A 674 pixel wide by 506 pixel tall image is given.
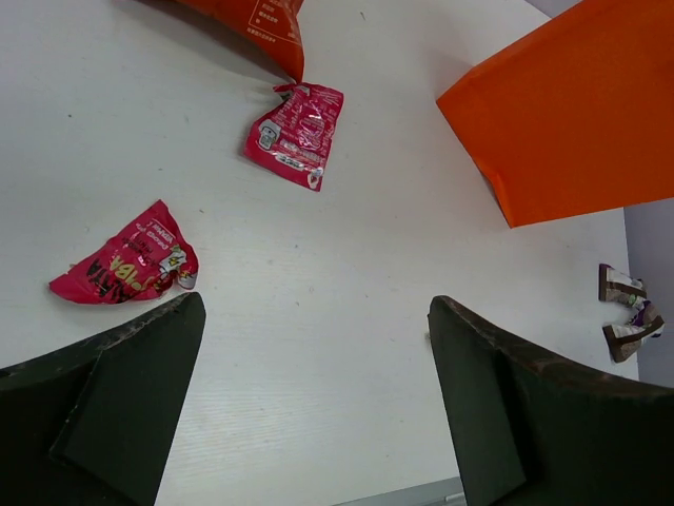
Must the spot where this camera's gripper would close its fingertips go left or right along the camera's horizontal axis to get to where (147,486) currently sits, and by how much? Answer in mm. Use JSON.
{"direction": "left", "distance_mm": 42}

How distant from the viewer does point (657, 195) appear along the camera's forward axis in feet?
1.36

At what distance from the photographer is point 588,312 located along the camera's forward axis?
0.65 m

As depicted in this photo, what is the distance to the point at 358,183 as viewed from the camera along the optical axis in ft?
1.48

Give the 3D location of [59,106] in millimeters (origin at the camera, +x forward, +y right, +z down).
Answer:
(314, -207, -115)

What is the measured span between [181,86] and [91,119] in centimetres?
8.2

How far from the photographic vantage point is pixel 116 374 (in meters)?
0.09

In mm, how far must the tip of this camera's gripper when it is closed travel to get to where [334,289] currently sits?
269

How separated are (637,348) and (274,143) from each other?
2.176 feet

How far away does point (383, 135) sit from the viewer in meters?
0.48

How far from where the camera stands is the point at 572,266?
644mm

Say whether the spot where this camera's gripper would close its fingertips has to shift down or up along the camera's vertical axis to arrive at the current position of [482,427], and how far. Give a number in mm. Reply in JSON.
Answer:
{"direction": "down", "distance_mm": 24}

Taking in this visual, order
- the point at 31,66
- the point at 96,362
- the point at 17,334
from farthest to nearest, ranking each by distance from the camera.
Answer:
the point at 31,66
the point at 17,334
the point at 96,362

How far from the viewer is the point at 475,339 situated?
102mm

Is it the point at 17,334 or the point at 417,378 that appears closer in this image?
the point at 17,334

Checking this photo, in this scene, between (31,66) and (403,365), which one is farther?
(403,365)

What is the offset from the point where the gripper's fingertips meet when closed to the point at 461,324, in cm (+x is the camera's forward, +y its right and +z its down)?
(-3.6, 4.2, 0.2)

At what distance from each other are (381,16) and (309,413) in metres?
0.46

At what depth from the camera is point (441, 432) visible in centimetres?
46.7

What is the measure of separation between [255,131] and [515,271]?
0.40 m

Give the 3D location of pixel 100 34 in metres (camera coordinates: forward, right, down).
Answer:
(0.335, -0.187, -0.182)

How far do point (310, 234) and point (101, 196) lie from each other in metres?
0.18

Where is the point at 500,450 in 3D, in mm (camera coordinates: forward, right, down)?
(87, 36, 41)

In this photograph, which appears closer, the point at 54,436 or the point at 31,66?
the point at 54,436

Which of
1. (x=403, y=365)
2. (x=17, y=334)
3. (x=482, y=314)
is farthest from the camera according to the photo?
(x=482, y=314)

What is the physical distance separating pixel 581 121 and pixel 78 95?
0.47 meters

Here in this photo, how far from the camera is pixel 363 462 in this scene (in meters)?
0.41
